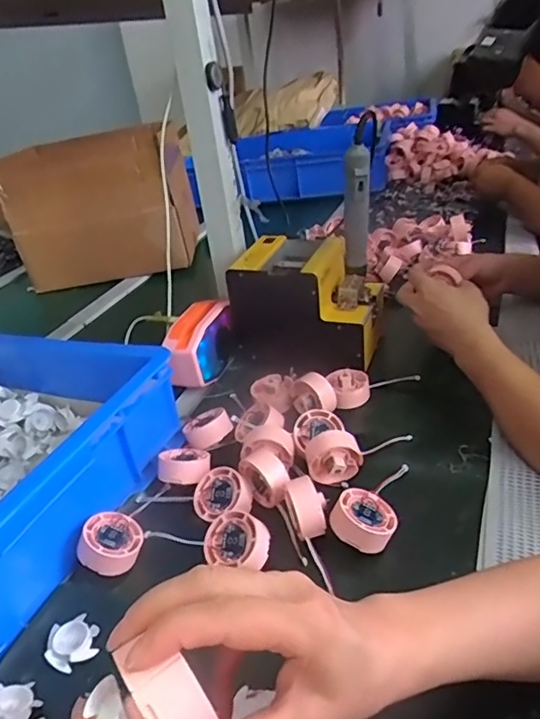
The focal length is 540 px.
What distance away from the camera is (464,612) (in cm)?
30.5

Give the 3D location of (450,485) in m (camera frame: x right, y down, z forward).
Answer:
(0.174, 0.121, 0.522)

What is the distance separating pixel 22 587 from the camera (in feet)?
1.62

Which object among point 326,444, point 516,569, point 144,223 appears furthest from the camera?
point 144,223

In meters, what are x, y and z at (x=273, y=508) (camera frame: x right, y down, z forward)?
(0.004, 0.144, 0.526)

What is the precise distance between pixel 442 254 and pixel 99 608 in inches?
28.48

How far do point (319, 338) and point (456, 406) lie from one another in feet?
0.62

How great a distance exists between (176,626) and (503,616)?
199 millimetres

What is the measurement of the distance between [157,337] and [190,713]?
23.39 inches

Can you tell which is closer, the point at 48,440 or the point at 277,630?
the point at 277,630

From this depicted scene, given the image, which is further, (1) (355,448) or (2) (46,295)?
(2) (46,295)

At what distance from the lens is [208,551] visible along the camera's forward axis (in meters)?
0.47

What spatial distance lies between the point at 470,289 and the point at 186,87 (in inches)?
16.72

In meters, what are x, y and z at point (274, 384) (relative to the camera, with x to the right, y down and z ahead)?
(0.006, 0.031, 0.662)

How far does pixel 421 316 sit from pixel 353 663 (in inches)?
17.88

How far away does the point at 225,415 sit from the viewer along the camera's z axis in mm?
615

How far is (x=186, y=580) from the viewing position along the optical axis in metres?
0.24

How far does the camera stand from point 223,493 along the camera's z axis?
521mm

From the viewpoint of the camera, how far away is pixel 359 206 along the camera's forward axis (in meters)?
0.71

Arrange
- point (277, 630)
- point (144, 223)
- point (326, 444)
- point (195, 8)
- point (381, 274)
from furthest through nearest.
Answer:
point (144, 223) → point (381, 274) → point (195, 8) → point (326, 444) → point (277, 630)

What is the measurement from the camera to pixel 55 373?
673 millimetres

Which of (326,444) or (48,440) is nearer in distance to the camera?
(326,444)

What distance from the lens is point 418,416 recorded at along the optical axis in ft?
2.06
